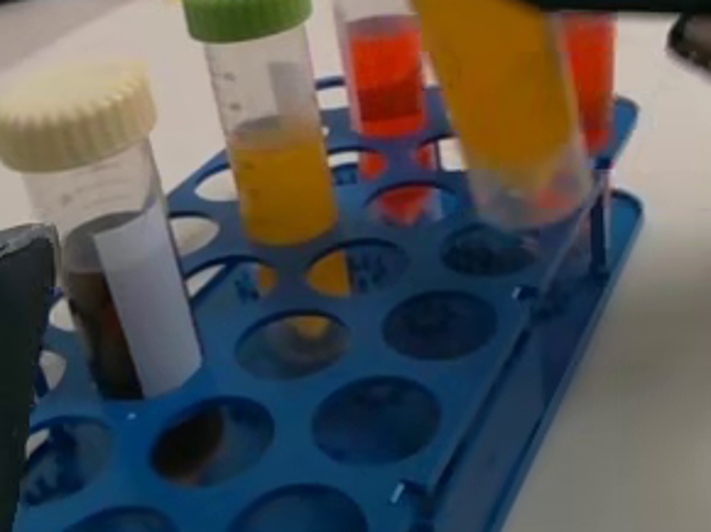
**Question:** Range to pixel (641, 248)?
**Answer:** 328 millimeters

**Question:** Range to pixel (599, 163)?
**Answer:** 288 millimeters

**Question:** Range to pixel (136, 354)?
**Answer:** 215 millimeters

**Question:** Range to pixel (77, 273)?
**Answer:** 204 millimeters

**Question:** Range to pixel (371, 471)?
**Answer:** 193 millimeters

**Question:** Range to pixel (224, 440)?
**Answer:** 215 millimeters

